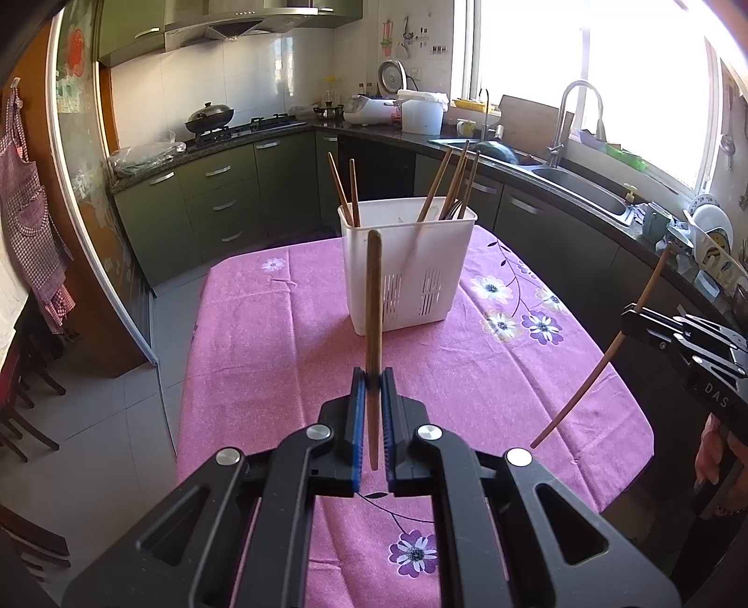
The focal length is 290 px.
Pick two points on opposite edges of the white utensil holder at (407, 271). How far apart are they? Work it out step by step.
Real size ≈ 16.1 cm
Edges: (405, 198), (418, 325)
Apparent size = √((418 − 405)² + (325 − 198)²) = 128 px
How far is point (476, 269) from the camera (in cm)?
48.0
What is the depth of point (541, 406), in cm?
28.4
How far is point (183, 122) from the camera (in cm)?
134.0
